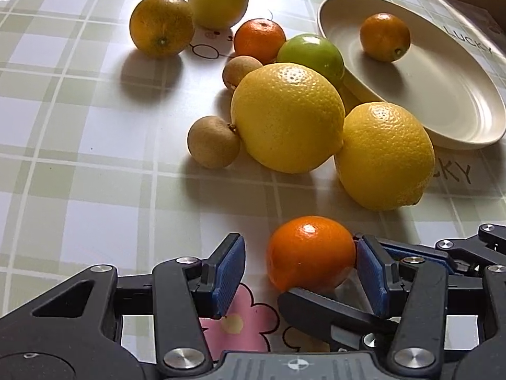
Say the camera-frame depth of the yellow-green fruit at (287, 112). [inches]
~7.2 inches
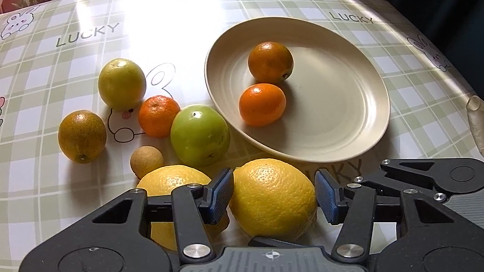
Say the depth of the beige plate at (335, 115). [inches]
~10.2 inches
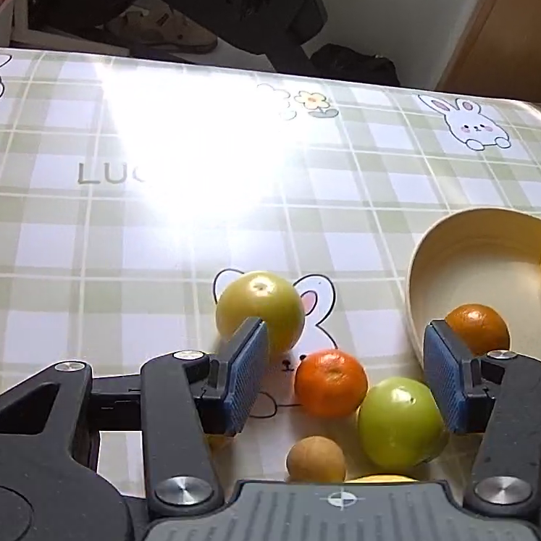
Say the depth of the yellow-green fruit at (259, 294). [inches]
~10.1 inches
